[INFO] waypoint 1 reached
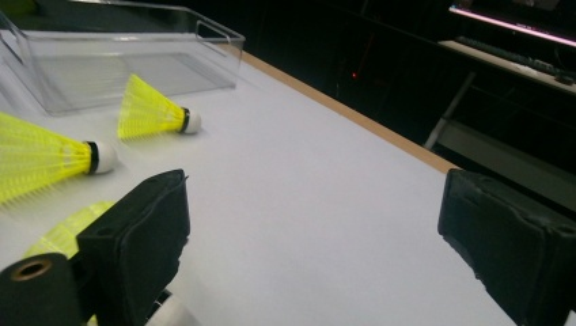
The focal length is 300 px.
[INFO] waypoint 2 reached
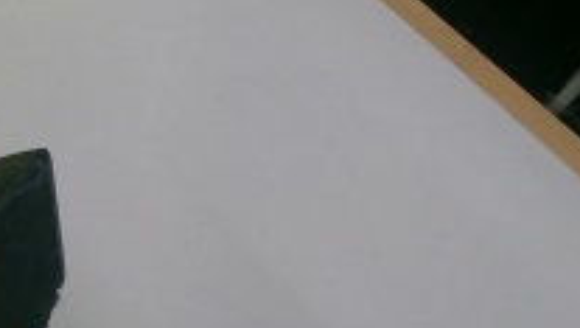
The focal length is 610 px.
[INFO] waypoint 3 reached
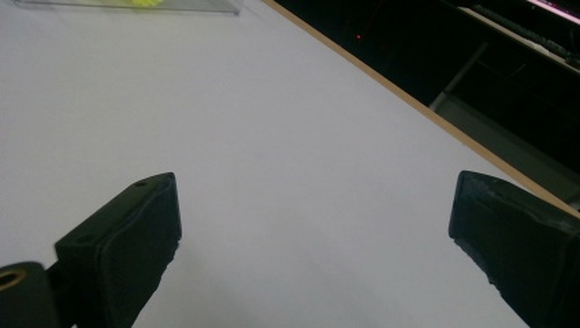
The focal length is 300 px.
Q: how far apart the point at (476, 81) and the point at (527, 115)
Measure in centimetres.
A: 29.7
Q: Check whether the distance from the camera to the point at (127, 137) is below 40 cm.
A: Yes.
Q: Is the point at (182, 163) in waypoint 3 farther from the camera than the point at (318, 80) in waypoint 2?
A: No.
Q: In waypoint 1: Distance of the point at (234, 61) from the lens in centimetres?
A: 43.7
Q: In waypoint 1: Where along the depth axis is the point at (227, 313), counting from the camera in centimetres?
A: 18.4
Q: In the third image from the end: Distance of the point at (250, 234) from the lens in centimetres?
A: 24.0
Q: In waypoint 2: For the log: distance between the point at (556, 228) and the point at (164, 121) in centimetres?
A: 23.0
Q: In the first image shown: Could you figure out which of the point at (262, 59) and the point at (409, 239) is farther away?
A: point at (262, 59)
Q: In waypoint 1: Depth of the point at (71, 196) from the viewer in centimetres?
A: 22.6
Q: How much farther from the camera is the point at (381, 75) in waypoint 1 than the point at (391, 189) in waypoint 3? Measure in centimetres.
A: 147.2
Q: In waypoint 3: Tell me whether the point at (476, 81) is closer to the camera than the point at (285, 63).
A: No.
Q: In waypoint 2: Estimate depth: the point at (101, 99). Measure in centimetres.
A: 26.6
